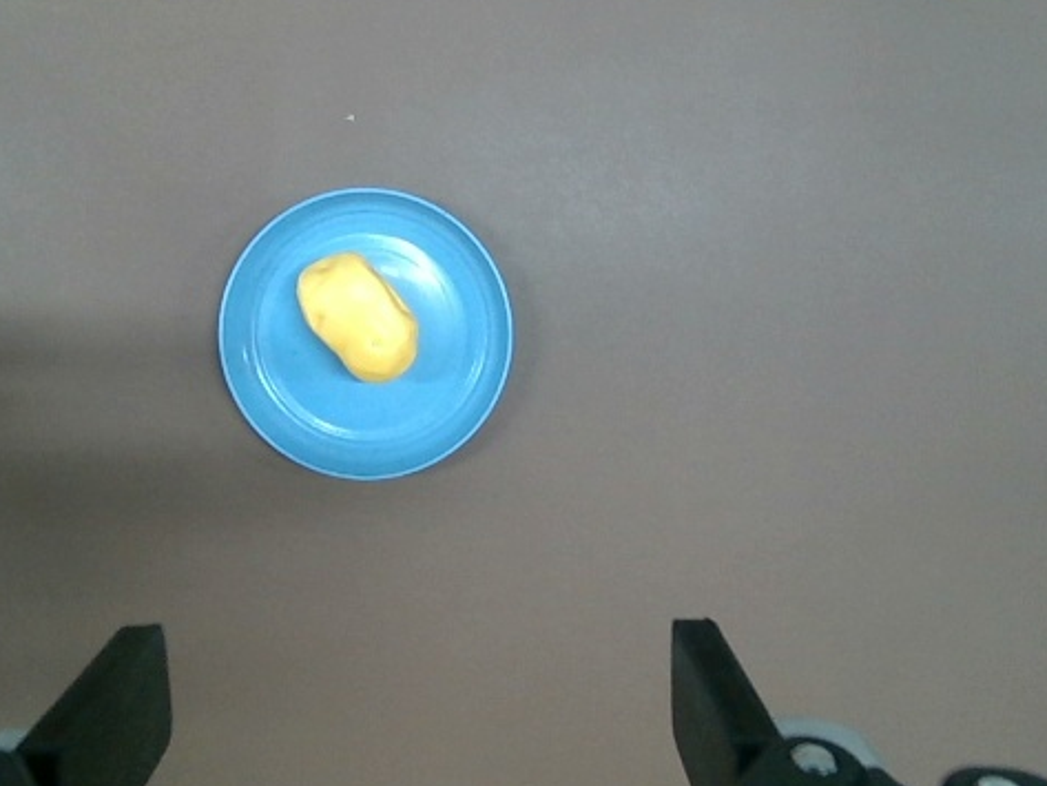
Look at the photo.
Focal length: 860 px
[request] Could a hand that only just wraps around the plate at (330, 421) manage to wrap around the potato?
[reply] Yes.
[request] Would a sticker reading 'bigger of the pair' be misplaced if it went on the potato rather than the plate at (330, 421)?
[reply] Yes.
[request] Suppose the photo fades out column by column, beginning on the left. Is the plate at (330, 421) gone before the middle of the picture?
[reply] Yes.
